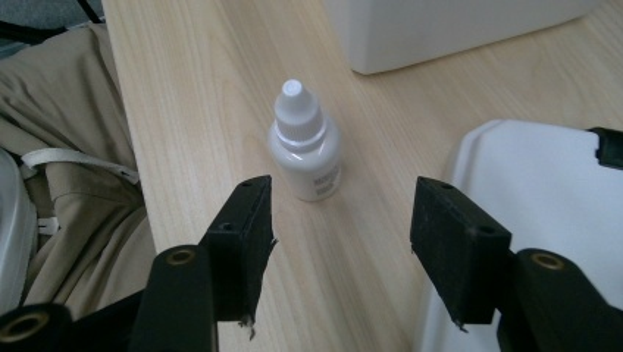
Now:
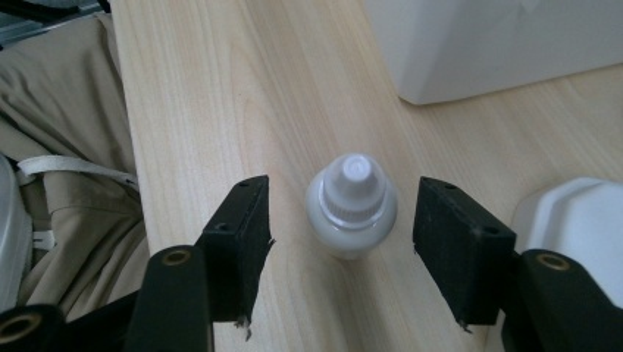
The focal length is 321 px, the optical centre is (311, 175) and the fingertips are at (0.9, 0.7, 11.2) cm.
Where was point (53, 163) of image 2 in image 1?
[54, 155]
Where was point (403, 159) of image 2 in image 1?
[357, 119]
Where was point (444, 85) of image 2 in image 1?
[383, 53]
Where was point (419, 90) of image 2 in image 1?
[364, 59]
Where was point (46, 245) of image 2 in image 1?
[50, 231]
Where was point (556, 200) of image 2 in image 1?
[473, 138]
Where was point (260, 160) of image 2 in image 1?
[238, 128]
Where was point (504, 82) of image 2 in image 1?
[435, 51]
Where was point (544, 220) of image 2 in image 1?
[464, 157]
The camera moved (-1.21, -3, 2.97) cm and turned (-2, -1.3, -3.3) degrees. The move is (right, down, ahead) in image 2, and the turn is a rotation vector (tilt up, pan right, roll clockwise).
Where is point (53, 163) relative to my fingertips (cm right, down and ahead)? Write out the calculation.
Same point in image 1: (54, 155)
Lens distortion: small
Without the rotation = (54, 155) rotated by (2, 1.3, 3.3) degrees = (67, 130)
Parallax in y = 130 − 163 = -33 px
Pixels from centre = 130 − 175 = -45 px
Depth = (focal length × move down − pixels from centre × move ahead) ÷ parallax = (321 × (-3) − (-45) × 2.97) ÷ (-33) = (-963 − (-133.65)) ÷ (-33) = -829.35 ÷ (-33) = 25.1 cm
Right of the camera ≈ -20.4 cm
Down from the camera ≈ -1.0 cm
Offset = (right, down, depth) − fingertips = (-20.4, -1.0, 25.1) − (0.9, 0.7, 11.2) = (-21.3, -1.7, 13.9) cm
Is that point where the fingertips would close? no
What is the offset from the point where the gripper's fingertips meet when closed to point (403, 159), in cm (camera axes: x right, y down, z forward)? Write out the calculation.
Same point in image 1: (357, 119)
Lens distortion: small
Without the rotation = (357, 119) rotated by (2, 1.3, 3.3) degrees = (368, 110)
Parallax in y = 110 − 159 = -49 px
Pixels from centre = 110 − 175 = -65 px
Depth = (focal length × move down − pixels from centre × move ahead) ÷ parallax = (321 × (-3) − (-65) × 2.97) ÷ (-49) = (-963 − (-193.05)) ÷ (-49) = -769.95 ÷ (-49) = 15.7 cm
Right of the camera = (x − centre x) × depth ÷ focal length = (403 − 311) × 15.7 ÷ 321 = 4.5 cm
Down from the camera = (y − centre y) × depth ÷ focal length = (159 − 175) × 15.7 ÷ 321 = -0.8 cm
Offset = (right, down, depth) − fingertips = (4.5, -0.8, 15.7) − (0.9, 0.7, 11.2) = (3.6, -1.5, 4.5) cm
Is that point where the fingertips would close? no
